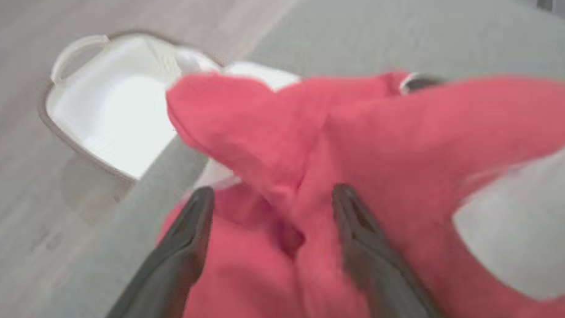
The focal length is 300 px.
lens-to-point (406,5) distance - 22.9 cm
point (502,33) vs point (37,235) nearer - point (502,33)
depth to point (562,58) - 19.3 cm
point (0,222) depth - 51.0 cm
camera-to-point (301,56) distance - 21.1 cm
